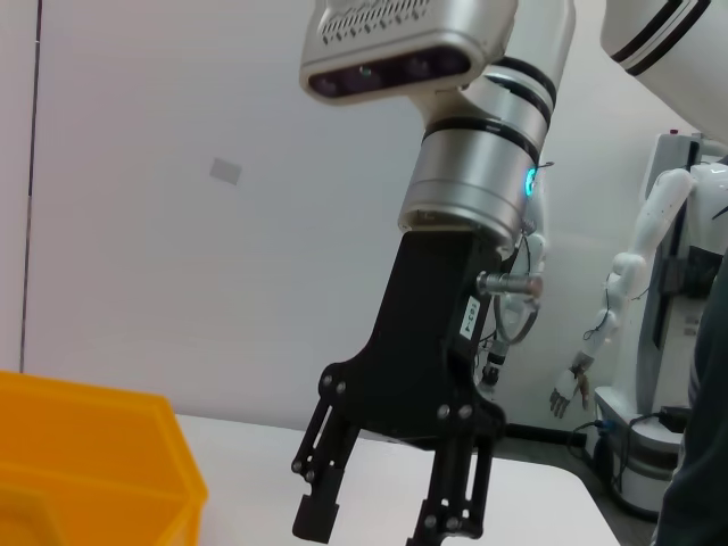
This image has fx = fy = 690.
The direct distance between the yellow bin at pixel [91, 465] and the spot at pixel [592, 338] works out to 82.7 inches.
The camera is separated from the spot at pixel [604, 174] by 103.4 inches.
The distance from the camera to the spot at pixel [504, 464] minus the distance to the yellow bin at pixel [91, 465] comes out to 9.9 inches.
